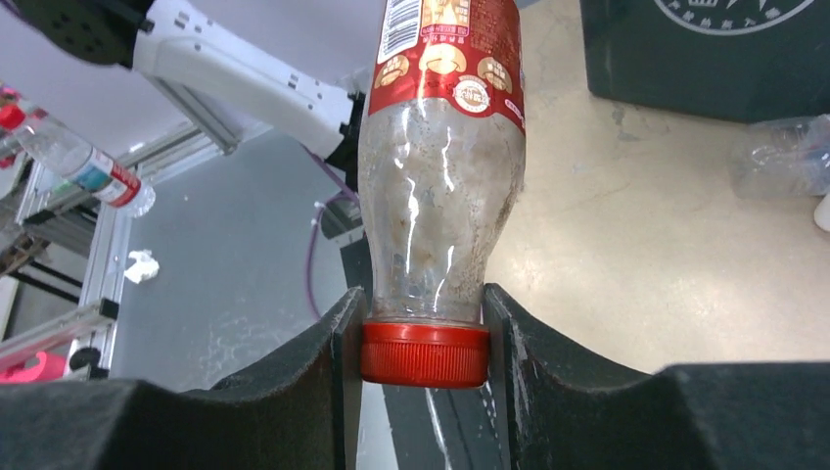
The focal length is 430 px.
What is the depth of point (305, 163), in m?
0.666
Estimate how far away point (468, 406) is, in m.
0.422
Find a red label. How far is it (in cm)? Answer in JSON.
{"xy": [445, 61], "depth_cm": 15.1}
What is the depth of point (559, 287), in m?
0.465
